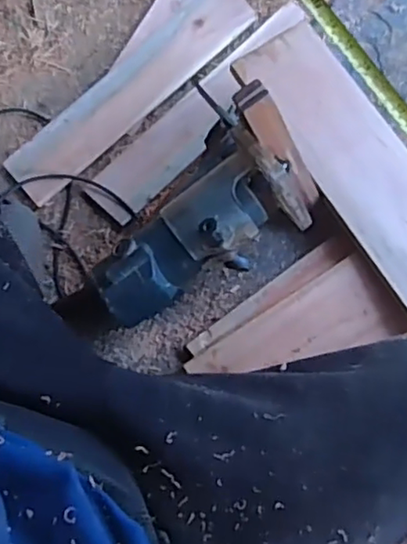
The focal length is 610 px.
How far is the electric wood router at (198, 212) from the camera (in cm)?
58.0
